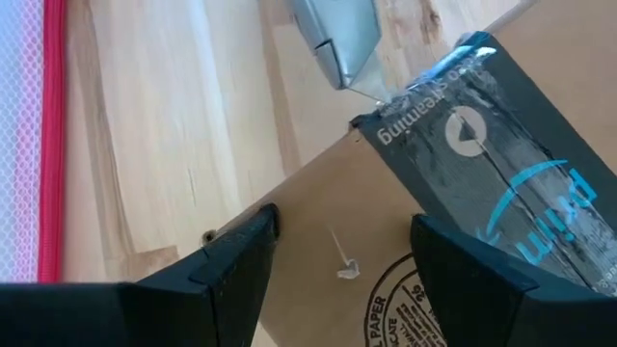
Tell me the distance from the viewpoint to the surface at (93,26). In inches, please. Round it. 7 inches
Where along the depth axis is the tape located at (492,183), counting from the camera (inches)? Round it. 4 inches
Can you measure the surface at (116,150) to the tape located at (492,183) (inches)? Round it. 7 inches
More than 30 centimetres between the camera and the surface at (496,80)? no
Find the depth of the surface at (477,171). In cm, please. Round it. 11 centimetres
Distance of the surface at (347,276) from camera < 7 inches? yes
